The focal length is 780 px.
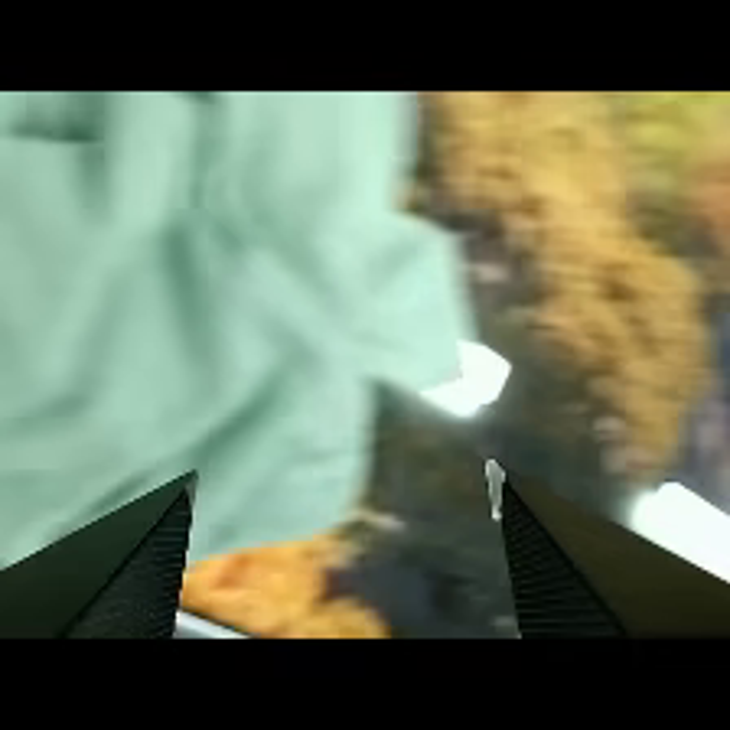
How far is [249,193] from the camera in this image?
0.332 m

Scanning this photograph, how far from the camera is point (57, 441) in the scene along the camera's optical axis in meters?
0.315

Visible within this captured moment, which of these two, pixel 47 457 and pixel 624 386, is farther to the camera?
pixel 624 386

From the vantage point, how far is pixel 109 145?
30.8cm

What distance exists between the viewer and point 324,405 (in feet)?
1.179

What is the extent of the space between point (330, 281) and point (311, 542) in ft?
0.401

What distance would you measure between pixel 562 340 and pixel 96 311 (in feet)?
0.776

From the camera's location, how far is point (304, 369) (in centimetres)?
35.3

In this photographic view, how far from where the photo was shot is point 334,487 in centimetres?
36.8

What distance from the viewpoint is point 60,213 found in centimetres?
30.4

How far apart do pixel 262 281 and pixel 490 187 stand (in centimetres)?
12.6

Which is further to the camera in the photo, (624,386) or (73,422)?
(624,386)

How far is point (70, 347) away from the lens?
31.2cm

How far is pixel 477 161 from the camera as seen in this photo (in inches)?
14.85

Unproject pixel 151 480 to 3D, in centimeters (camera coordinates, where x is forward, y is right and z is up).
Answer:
(33.0, -8.0, -4.4)

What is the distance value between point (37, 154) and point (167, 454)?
0.427 feet

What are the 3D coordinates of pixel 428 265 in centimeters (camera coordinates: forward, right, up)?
(37.3, 4.2, 5.3)

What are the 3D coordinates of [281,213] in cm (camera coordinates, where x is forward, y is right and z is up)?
(33.9, -2.5, 7.1)

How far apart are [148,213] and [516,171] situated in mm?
183

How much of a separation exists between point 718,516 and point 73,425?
0.382 m
